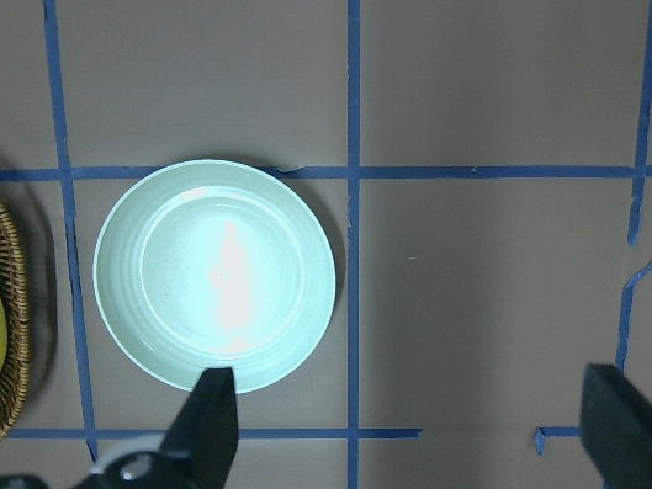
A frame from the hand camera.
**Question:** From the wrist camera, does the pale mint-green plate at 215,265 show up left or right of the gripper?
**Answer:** Left.

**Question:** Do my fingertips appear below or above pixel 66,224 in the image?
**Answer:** Below.

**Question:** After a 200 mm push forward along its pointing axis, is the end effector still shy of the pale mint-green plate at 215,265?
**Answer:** Yep.

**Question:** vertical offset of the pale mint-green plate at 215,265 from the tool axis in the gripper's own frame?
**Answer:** Down by 47 mm.

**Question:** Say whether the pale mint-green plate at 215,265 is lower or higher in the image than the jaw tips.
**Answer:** Higher.

